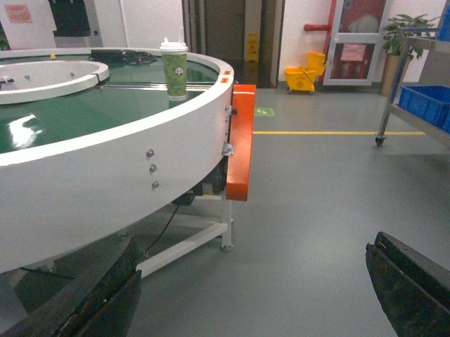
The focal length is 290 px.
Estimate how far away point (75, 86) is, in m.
1.06
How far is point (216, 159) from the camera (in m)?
0.98
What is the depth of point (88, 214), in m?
0.63
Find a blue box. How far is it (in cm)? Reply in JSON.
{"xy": [427, 102], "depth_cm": 199.6}
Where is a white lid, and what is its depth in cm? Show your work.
Location: (166, 45)
Endpoints: (162, 43), (187, 50)
Span in the image = sqrt((187 - 162)^2 + (50 - 43)^2) = 26 px
Real span ≈ 8.5 cm
Distance from the camera = focal length * real span / span in the image = 290 * 8.5 / 26 = 94.8 cm
